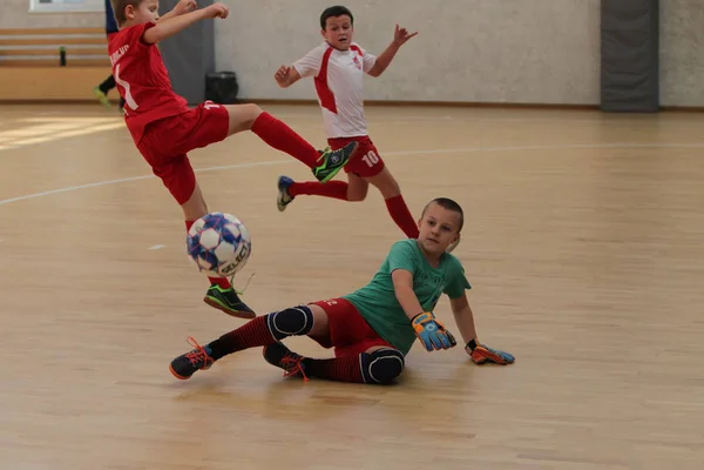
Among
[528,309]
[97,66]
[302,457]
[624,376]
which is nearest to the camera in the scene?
[302,457]

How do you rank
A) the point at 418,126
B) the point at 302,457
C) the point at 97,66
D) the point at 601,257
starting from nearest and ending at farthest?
the point at 302,457, the point at 601,257, the point at 418,126, the point at 97,66

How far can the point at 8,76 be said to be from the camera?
3469 cm

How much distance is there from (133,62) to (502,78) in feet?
70.5

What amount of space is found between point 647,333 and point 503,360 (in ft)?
3.21

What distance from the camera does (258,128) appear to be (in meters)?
10.4

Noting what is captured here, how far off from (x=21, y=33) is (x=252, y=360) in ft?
90.6

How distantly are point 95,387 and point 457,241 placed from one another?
145 cm

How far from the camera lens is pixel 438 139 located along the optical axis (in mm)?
23969

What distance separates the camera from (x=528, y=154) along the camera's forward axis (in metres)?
21.2

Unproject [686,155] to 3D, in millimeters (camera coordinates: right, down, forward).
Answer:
(3127, -739, 20476)

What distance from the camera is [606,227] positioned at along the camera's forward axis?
13.9 meters

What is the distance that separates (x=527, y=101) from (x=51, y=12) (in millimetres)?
8660

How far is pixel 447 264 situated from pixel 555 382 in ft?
2.25

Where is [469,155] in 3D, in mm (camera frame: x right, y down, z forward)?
(1136, -763, 21141)

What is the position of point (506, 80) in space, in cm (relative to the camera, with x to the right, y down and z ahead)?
(217, -217, 3088)

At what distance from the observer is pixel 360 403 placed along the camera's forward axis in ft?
24.4

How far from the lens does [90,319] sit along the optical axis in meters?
9.81

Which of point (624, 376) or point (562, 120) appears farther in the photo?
point (562, 120)

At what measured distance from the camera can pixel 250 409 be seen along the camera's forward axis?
24.2ft

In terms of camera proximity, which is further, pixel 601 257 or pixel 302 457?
pixel 601 257

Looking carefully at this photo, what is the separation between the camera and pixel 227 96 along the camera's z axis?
32.8 meters
